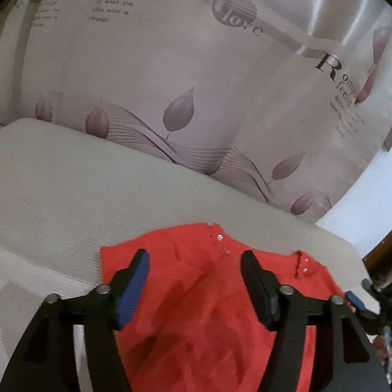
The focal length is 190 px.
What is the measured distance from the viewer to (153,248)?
189mm

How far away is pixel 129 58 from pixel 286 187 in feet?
1.34

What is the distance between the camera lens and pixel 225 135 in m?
0.33

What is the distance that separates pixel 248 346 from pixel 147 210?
0.21 metres

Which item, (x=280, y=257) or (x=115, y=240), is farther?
(x=280, y=257)

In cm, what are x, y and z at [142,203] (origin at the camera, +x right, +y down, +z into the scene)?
(-7.3, 1.1, 24.4)

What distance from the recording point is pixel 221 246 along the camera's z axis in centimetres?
23.4

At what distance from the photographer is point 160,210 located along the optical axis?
0.25 metres

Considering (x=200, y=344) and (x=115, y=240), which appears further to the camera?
(x=115, y=240)

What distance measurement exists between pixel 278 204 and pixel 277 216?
0.05 m

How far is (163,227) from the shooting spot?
0.23 m

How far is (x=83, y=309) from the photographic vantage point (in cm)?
6.2

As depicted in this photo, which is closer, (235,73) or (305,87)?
(305,87)

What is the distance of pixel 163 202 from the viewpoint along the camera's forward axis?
10.34 inches

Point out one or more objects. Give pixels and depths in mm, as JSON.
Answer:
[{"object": "pinkish curtain", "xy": [193, 90], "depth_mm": 285}, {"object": "small red knitted sweater", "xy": [199, 301], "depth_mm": 157}, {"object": "beige textured cushion", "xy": [57, 193], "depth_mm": 188}]

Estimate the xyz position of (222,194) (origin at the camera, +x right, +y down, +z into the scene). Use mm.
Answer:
(50, -3, 347)

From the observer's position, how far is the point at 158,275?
0.17 m
